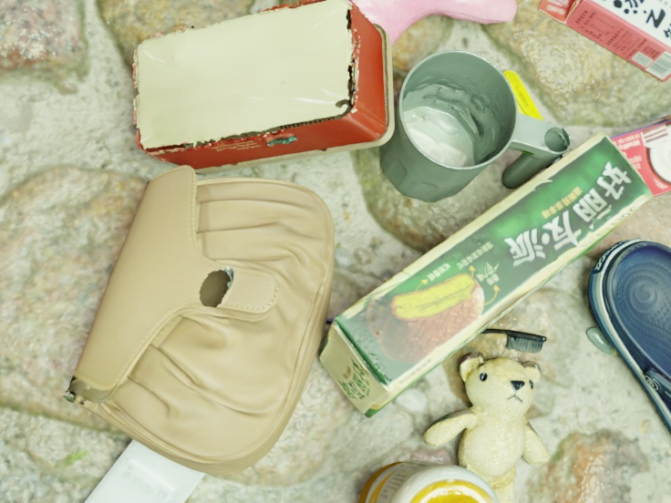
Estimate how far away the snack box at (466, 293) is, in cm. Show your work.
Opposite edges: (333, 380), (625, 157)
Actual size ≈ 26.0 cm
Size in the image = √((625 - 333)² + (380 - 157)²) = 367 px
Focal length ≈ 840 px
Distance = focal length × actual size / size in the image = 840 × 26.0 / 367 = 59.5 cm
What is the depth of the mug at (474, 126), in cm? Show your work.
Opposite edges: (380, 148), (568, 148)
Actual size ≈ 13.9 cm
Size in the image = 568 - 380 = 188 px
Distance = focal length × actual size / size in the image = 840 × 13.9 / 188 = 62.1 cm
